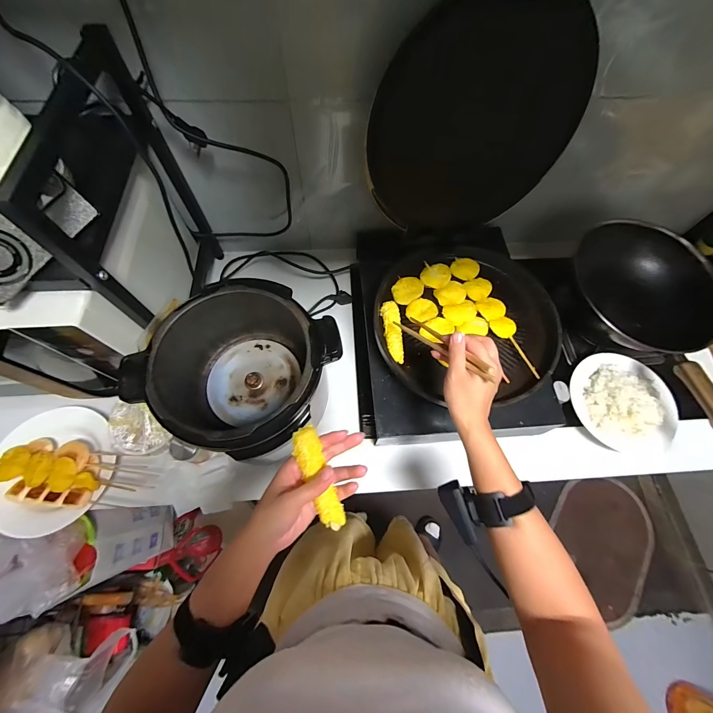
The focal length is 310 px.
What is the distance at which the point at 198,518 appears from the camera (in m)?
1.011

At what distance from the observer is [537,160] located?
55.2cm

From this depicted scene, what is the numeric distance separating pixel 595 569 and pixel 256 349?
4.751 feet

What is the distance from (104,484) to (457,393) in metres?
0.642

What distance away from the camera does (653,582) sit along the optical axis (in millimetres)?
1189

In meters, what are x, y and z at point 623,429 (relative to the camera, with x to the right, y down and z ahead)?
(0.521, 0.142, 0.603)

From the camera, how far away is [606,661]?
0.242m

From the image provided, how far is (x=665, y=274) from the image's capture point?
2.146 feet

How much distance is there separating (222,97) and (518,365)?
658 mm

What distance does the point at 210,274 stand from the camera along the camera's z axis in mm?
790

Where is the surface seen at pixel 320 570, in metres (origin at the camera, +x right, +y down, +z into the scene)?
(-0.051, 0.308, 0.446)

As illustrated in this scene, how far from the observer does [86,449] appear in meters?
0.572

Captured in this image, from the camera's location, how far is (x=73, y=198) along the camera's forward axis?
1.272 ft

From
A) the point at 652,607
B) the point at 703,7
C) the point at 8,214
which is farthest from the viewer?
the point at 652,607

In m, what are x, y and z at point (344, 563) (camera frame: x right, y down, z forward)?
(-0.016, 0.290, 0.435)

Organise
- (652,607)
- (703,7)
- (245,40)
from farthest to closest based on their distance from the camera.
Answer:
(652,607)
(703,7)
(245,40)

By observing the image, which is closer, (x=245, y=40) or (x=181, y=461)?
(x=245, y=40)

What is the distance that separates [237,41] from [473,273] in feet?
1.734

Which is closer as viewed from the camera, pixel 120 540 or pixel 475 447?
pixel 475 447

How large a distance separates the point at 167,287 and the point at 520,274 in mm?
694

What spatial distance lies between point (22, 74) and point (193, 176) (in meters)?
0.239

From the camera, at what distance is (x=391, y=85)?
1.376ft

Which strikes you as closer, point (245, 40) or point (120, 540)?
point (245, 40)
